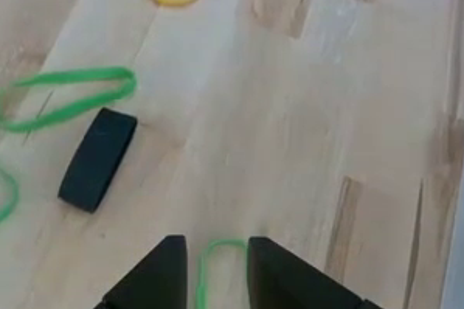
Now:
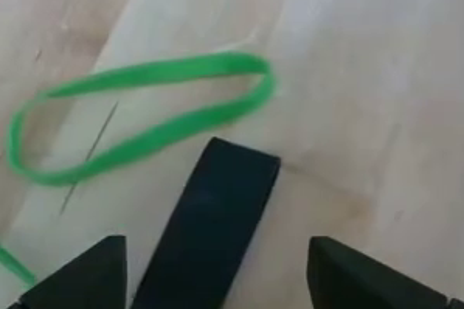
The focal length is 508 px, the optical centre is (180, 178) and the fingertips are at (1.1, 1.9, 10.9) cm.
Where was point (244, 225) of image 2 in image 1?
[118, 146]
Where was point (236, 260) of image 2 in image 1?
[116, 165]
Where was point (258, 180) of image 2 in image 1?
[125, 127]
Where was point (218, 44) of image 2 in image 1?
[107, 62]
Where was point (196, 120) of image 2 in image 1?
[95, 100]
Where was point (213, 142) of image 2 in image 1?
[103, 109]
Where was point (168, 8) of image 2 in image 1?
[80, 42]
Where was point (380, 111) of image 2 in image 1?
[190, 98]
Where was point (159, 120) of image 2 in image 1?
[76, 99]
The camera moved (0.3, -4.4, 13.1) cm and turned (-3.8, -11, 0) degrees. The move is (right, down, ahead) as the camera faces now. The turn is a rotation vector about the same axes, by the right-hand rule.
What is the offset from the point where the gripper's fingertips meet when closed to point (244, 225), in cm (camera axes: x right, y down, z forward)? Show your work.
Match in image 1: (118, 146)
Lens distortion: small
Without the rotation = (118, 146) rotated by (3.8, 11, 0) degrees = (216, 112)
Disparity in y = 112 - 225 = -113 px
Pixels from centre = 112 - 178 = -66 px
Depth = (focal length · move down - pixels from centre · move ahead) / disparity = (508 · (-4.4) - (-66) · 13.1) / (-113) = (-2235.2 - (-864.6)) / (-113) = -1370.6 / (-113) = 12.1 cm
Right of the camera = (x - centre x) · depth / focal length = (244 - 180) · 12.1 / 508 = 1.5 cm
Down from the camera = (y - centre y) · depth / focal length = (225 - 178) · 12.1 / 508 = 1.1 cm
From the fingertips = (right, down, depth) - fingertips = (1.5, 1.1, 12.1) - (1.1, 1.9, 10.9) = (0.4, -0.8, 1.2) cm
Between the fingers? maybe
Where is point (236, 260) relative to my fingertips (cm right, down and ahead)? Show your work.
Match in image 1: (116, 165)
Lens distortion: small
Without the rotation = (116, 165) rotated by (3.8, 11, 0) degrees = (214, 131)
Disparity in y = 131 - 260 = -129 px
Pixels from centre = 131 - 178 = -47 px
Depth = (focal length · move down - pixels from centre · move ahead) / disparity = (508 · (-4.4) - (-47) · 13.1) / (-129) = (-2235.2 - (-615.7)) / (-129) = -1619.5 / (-129) = 12.6 cm
Right of the camera = (x - centre x) · depth / focal length = (236 - 180) · 12.6 / 508 = 1.4 cm
Down from the camera = (y - centre y) · depth / focal length = (260 - 178) · 12.6 / 508 = 2.0 cm
From the fingertips = (right, down, depth) - fingertips = (1.4, 2.0, 12.6) - (1.1, 1.9, 10.9) = (0.3, 0.1, 1.7) cm
Between the fingers? no
